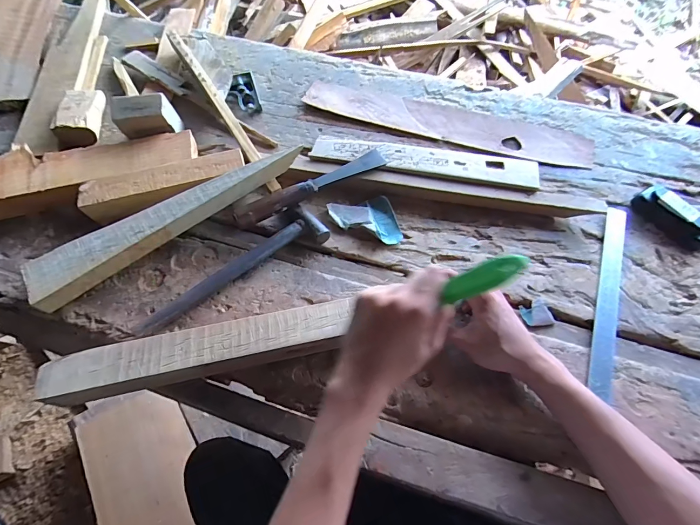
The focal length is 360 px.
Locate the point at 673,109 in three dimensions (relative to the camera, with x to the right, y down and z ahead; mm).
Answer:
(1529, -723, 1721)

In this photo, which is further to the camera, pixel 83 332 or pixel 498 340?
pixel 83 332

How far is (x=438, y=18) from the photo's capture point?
4.727 feet

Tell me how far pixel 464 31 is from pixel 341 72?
3.094ft

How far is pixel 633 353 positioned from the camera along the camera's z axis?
1.437ft

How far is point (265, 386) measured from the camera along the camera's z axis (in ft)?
1.422

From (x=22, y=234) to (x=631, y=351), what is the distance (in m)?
0.833

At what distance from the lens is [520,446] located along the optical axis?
0.399 metres

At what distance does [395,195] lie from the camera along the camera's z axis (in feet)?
1.809

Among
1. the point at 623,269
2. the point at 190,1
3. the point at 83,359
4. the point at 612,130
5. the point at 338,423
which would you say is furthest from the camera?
the point at 190,1

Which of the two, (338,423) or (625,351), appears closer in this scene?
(338,423)

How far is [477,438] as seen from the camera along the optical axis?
0.403 metres

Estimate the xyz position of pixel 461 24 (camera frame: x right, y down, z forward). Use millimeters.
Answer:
(421, -899, 1377)

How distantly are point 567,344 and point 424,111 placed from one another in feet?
1.470

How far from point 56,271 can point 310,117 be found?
44.8 centimetres

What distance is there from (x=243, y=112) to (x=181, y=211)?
26.2 centimetres

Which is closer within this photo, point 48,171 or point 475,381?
point 475,381

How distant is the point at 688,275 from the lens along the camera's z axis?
48.9cm

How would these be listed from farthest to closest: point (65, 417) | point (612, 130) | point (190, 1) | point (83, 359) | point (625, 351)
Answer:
point (190, 1) > point (65, 417) > point (612, 130) > point (625, 351) > point (83, 359)

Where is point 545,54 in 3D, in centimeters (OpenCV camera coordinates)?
(74.2, -78.9, 138.5)

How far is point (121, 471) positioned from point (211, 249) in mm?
692

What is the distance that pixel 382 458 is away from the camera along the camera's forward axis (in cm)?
37.5

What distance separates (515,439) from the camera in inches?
15.77
